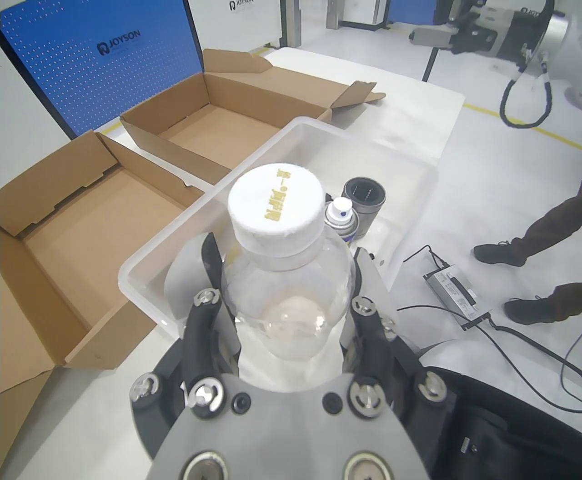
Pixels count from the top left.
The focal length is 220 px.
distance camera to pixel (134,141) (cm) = 41.5
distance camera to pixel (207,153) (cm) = 41.2
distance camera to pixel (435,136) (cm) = 44.1
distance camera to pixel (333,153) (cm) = 30.9
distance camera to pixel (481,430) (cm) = 53.4
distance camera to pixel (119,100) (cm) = 182.7
